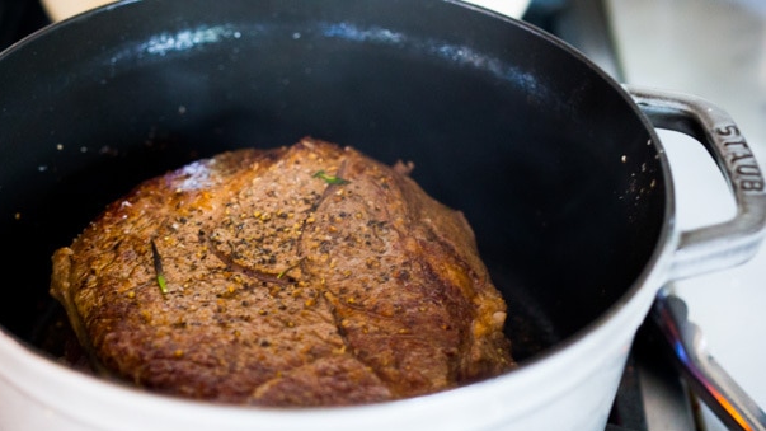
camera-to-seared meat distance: 457 mm
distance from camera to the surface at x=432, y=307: 453 mm
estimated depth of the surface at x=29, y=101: 485 mm
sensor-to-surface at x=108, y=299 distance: 453 mm
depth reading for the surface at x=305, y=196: 493 mm
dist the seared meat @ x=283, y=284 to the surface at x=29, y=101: 122 mm
